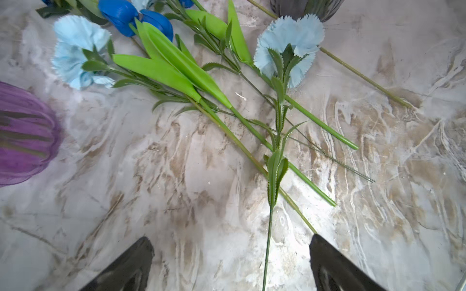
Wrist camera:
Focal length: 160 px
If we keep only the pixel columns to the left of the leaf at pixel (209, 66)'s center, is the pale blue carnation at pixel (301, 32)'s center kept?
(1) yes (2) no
2
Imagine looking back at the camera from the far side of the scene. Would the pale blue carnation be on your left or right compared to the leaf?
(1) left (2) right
1
